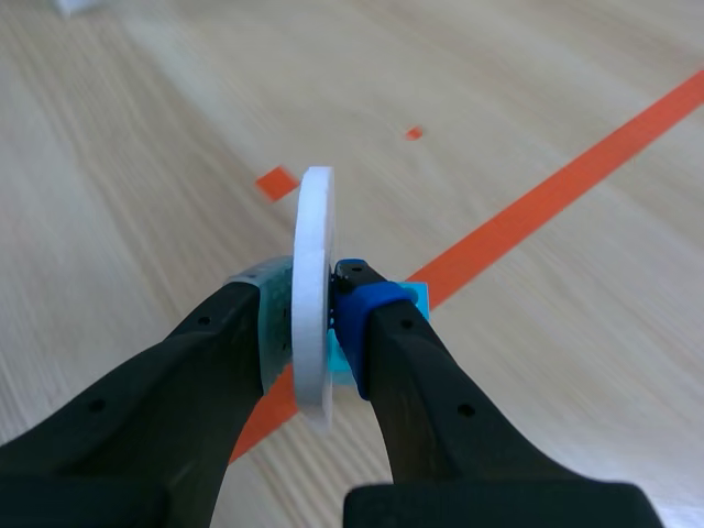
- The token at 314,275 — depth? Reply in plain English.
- Measured from the camera, the token at 314,275 is 0.096 metres away.
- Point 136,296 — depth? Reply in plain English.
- Measured from the camera, point 136,296 is 0.204 metres away.
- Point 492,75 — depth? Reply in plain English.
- Measured from the camera, point 492,75 is 0.291 metres away.
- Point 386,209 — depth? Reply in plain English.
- Measured from the camera, point 386,209 is 0.231 metres away.
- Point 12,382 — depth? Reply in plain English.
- Measured from the camera, point 12,382 is 0.183 metres away.
